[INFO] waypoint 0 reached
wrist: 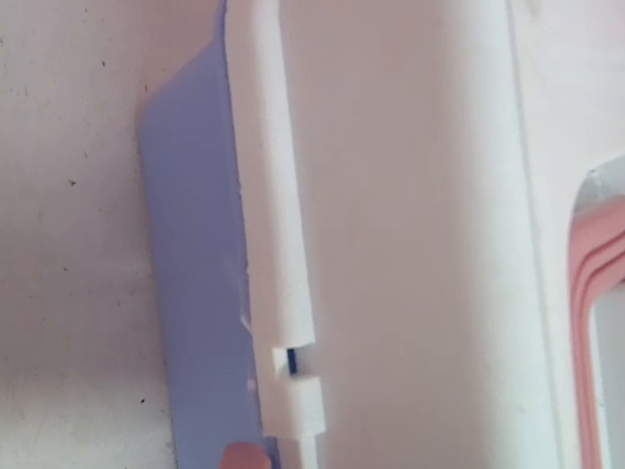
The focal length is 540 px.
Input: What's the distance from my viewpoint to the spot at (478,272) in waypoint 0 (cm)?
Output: Its depth is about 9.0cm.
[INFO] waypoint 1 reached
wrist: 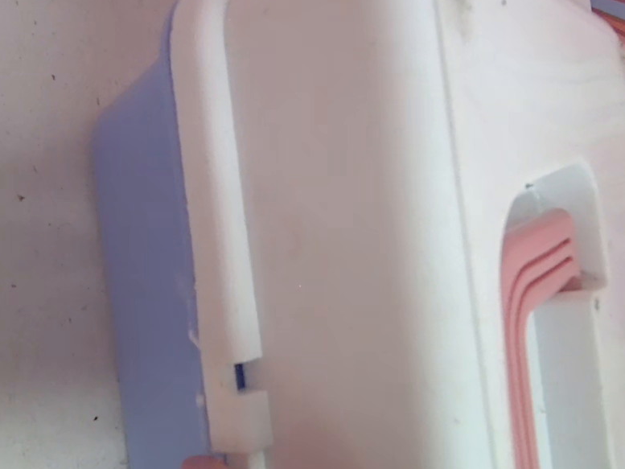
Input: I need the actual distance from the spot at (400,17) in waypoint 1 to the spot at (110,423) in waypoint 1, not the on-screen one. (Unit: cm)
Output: approx 14.8cm
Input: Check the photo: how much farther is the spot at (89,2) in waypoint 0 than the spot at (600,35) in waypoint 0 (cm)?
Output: By about 5.4cm.
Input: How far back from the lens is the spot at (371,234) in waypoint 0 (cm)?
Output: Its depth is about 10.1cm.
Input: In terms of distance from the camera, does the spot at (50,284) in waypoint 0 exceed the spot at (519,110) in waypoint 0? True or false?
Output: true
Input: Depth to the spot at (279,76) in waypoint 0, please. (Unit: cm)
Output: About 11.1cm from the camera.
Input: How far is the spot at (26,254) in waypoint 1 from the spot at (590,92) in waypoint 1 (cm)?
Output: Straight line: 17.2cm.
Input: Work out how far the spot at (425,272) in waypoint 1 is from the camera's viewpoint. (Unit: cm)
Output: About 9.3cm.
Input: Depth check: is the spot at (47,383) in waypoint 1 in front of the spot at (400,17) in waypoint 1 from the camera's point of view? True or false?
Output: false
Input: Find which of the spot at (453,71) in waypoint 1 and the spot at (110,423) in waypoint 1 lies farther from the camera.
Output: The spot at (110,423) in waypoint 1 is further.
